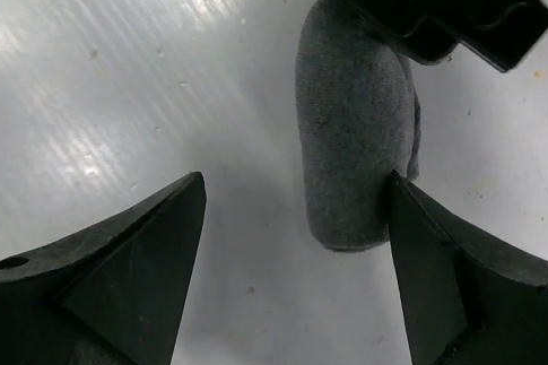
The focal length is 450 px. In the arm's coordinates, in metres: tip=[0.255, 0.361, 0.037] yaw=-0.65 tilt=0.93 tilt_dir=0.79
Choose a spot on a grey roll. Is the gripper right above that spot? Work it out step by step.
Grey roll: pixel (351, 122)
Where the gripper would land: (285, 180)
Offset right in the picture ~ 0.016 m
Offset up in the picture ~ 0.021 m
Picture right, in the arm's axes = (cos(yaw), sin(yaw)) = (cos(-0.65), sin(-0.65)) = (0.796, -0.605)
Picture up, in the arm's axes = (-sin(yaw), cos(yaw)) = (0.605, 0.796)
Move = offset right * picture right + offset up * picture up = 0.016 * (0.796, -0.605) + 0.021 * (0.605, 0.796) = (0.025, 0.007) m
Target = tip + move = (0.255, 0.361) + (0.025, 0.007) = (0.280, 0.368) m
Length of the move = sqrt(0.025**2 + 0.007**2) = 0.026 m
Lined up (within 0.02 m)? 0.026 >= 0.02, so no
